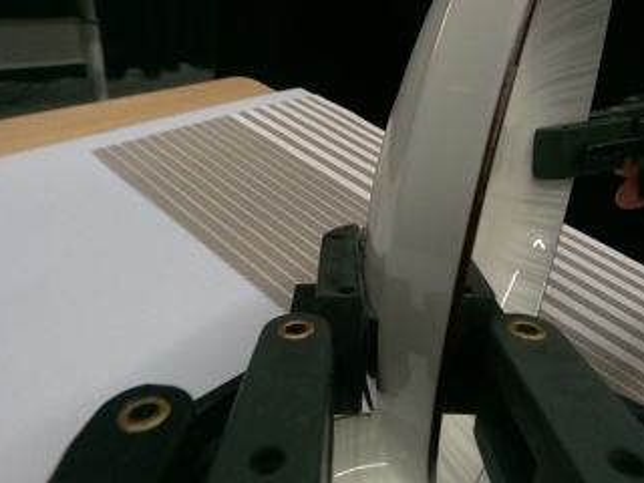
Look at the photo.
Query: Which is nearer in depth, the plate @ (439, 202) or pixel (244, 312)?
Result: plate @ (439, 202)
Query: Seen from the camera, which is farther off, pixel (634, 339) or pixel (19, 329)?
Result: pixel (634, 339)
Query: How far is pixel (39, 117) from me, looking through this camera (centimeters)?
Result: 43.2
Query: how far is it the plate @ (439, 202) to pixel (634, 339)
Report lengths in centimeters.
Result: 35.0
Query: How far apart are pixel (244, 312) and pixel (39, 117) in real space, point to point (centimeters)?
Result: 31.7
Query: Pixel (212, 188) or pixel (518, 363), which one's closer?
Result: pixel (518, 363)
